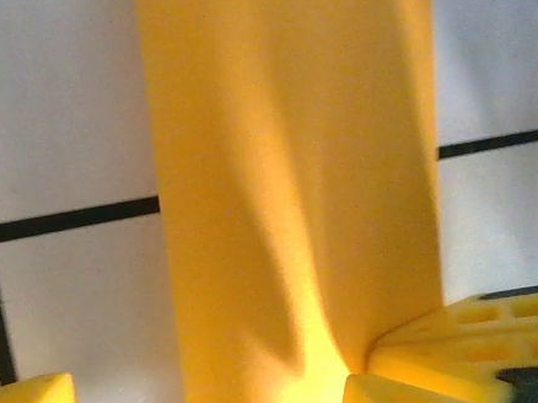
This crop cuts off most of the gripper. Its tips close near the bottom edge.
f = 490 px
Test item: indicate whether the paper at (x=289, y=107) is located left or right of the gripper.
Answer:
right
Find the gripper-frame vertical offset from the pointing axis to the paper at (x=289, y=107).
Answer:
up: 0.045 m
